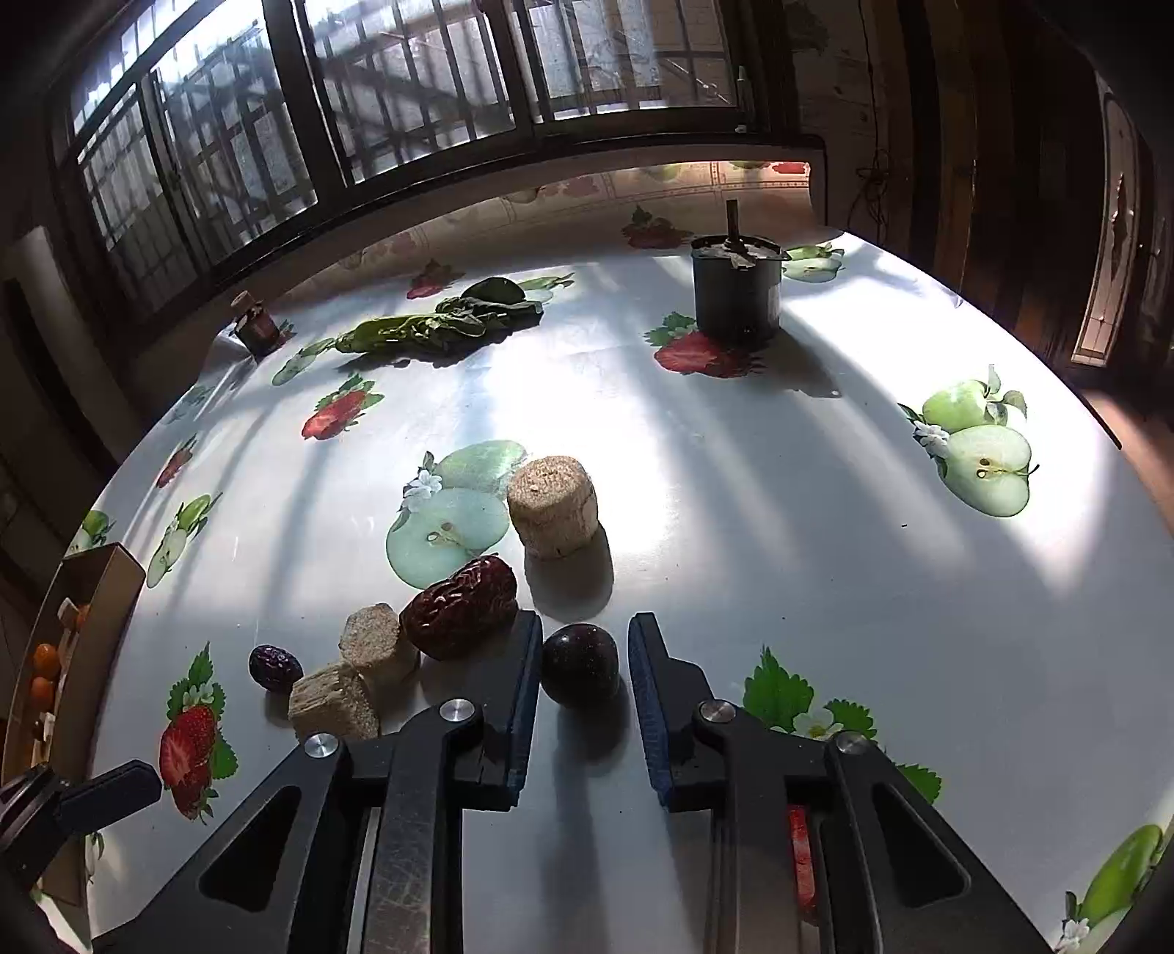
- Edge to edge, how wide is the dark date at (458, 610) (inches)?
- about 1.0 in
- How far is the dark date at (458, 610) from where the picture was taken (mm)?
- about 143 mm
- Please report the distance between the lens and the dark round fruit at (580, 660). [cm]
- about 11.9 cm
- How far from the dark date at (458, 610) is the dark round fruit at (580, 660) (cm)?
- about 4.7 cm
